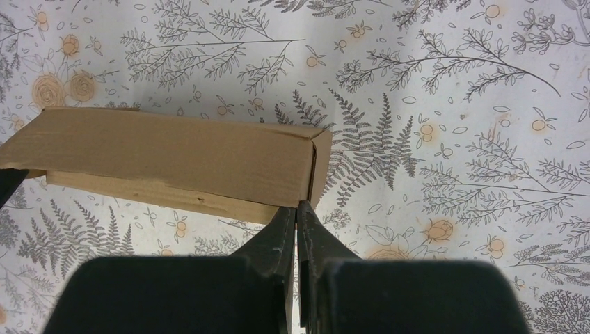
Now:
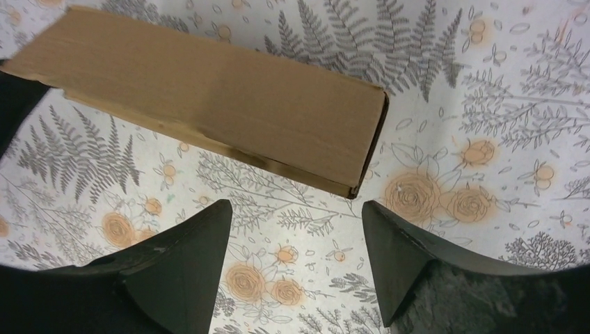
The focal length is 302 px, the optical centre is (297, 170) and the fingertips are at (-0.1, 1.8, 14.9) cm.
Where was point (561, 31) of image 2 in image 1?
[492, 132]
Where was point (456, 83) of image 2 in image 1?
[415, 174]
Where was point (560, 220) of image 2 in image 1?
[515, 283]
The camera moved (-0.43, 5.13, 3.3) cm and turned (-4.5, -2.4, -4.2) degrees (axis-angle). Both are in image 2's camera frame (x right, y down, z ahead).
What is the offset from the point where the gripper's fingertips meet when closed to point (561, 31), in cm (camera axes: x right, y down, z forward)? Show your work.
In image 1: (492, 132)
Lens distortion: small
Without the rotation = (492, 132) rotated by (4.5, 2.4, 4.2) degrees = (516, 122)
Disparity in y = 122 − 31 = 91 px
Pixels from centre = 122 − 170 = -48 px
Depth = (focal length × move down − pixels from centre × move ahead) ÷ disparity = (302 × 5.13 − (-48) × 3.3) ÷ 91 = (1549.26 − (-158.4)) ÷ 91 = 1707.66 ÷ 91 = 18.8 cm
Right of the camera ≈ 16.6 cm
Down from the camera ≈ -8.8 cm
From the fingertips = (right, down, depth) − fingertips = (16.6, -8.8, 18.8) − (-0.1, 1.8, 14.9) = (16.7, -10.6, 3.9) cm
Between the fingers? no
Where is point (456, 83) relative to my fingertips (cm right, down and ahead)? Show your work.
In image 1: (415, 174)
Lens distortion: small
Without the rotation = (415, 174) rotated by (4.5, 2.4, 4.2) degrees = (430, 159)
Disparity in y = 159 − 83 = 76 px
Pixels from centre = 159 − 170 = -11 px
Depth = (focal length × move down − pixels from centre × move ahead) ÷ disparity = (302 × 5.13 − (-11) × 3.3) ÷ 76 = (1549.26 − (-36.3)) ÷ 76 = 1585.56 ÷ 76 = 20.9 cm
Right of the camera = (x − centre x) × depth ÷ focal length = (456 − 297) × 20.9 ÷ 302 = 11.0 cm
Down from the camera = (y − centre y) × depth ÷ focal length = (83 − 170) × 20.9 ÷ 302 = -6.0 cm
From the fingertips = (right, down, depth) − fingertips = (11.0, -6.0, 20.9) − (-0.1, 1.8, 14.9) = (11.1, -7.8, 6.0) cm
Between the fingers? no
